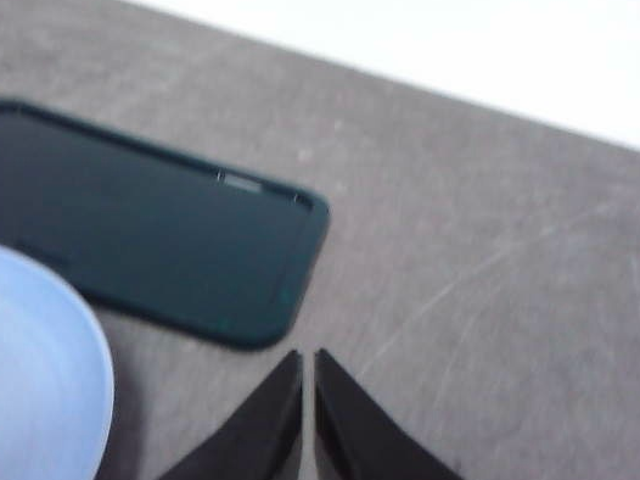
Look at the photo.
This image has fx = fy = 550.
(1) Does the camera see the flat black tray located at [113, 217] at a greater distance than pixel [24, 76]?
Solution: no
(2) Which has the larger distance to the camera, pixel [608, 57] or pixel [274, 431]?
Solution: pixel [608, 57]
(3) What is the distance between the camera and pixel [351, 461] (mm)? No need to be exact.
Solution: 77 mm
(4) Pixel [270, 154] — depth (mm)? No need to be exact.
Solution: 457 mm
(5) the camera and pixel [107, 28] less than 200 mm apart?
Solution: no
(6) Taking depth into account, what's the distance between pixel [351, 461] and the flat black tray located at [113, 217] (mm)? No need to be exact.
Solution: 286 mm
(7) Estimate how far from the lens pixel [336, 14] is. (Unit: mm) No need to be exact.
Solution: 678 mm
